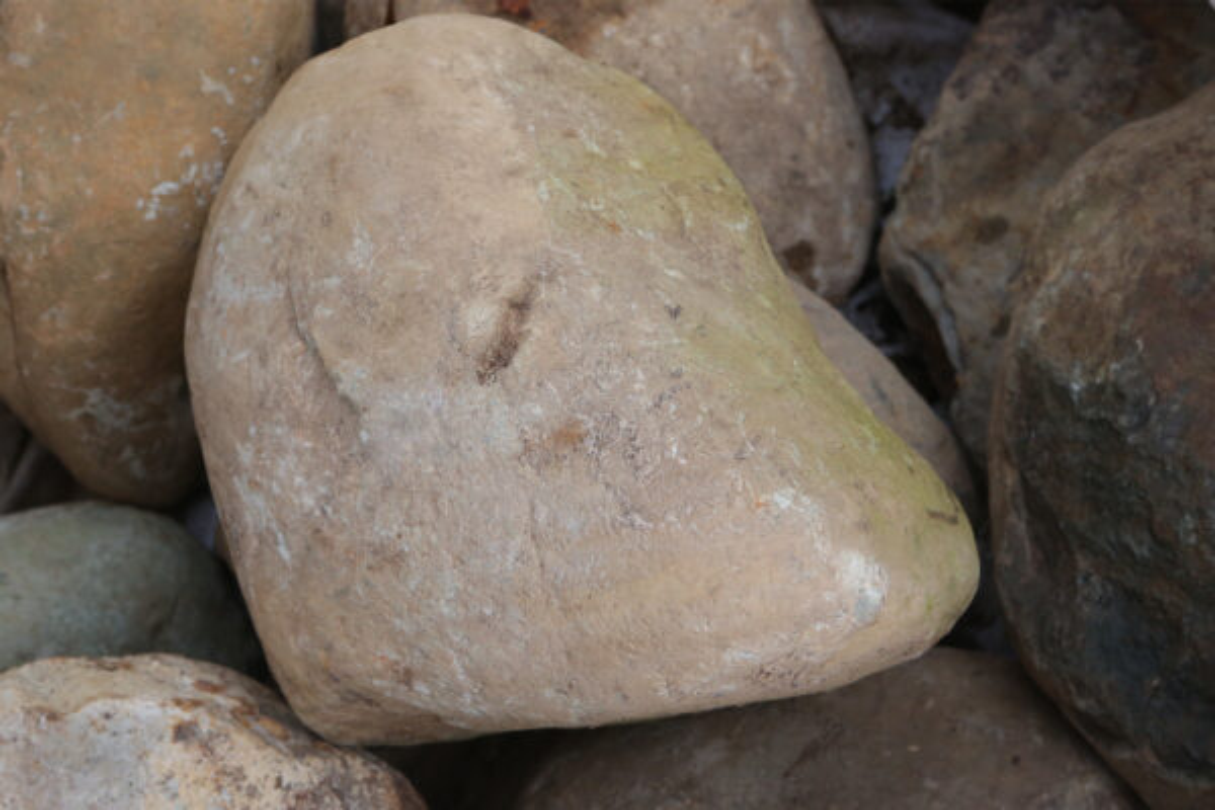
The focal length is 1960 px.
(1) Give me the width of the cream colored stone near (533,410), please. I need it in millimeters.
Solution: That'd be about 187 mm.
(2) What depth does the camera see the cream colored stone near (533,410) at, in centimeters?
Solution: Looks like 52.5 cm.
